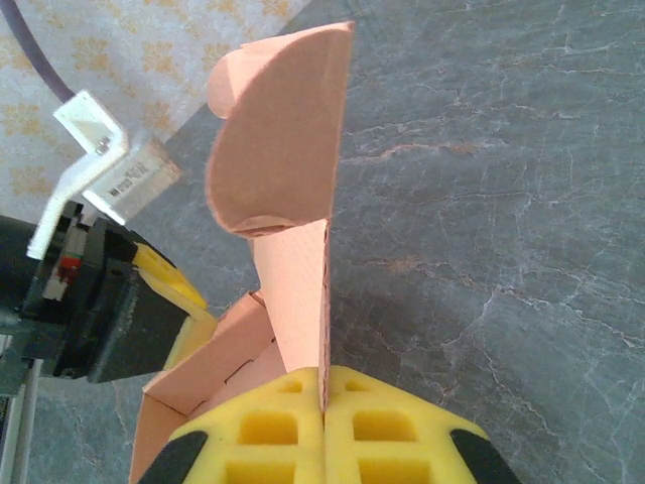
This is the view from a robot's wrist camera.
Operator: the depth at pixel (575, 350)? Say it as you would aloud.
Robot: Seventeen centimetres.
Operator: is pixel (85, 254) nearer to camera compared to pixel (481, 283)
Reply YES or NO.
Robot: YES.
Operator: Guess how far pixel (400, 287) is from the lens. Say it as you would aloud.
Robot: Twenty-four centimetres.
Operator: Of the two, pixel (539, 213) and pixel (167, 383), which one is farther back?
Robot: Pixel (167, 383).
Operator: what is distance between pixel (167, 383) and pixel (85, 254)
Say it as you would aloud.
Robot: Eleven centimetres.
